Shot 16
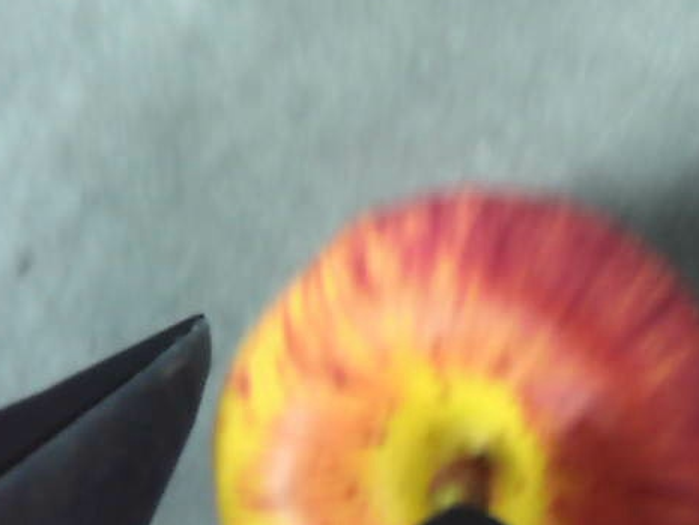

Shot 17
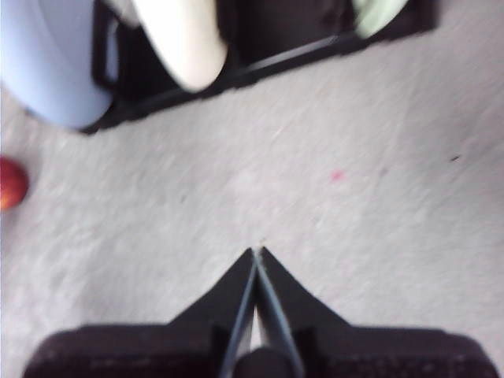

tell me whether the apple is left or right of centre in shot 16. right
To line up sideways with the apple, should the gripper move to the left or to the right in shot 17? left
